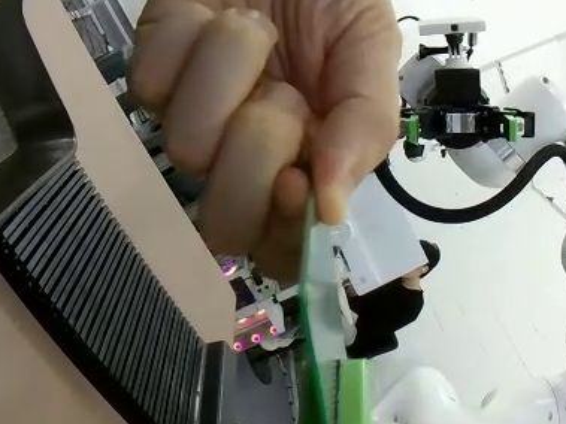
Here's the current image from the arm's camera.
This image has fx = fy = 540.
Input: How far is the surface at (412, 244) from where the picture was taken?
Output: 2.50 m
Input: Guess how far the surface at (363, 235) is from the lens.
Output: 2.56 m
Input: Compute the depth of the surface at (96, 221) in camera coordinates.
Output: 0.51 m
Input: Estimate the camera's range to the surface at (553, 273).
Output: 3.88 m
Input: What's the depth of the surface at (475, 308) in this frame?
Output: 4.01 m
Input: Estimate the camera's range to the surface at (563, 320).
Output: 3.51 m
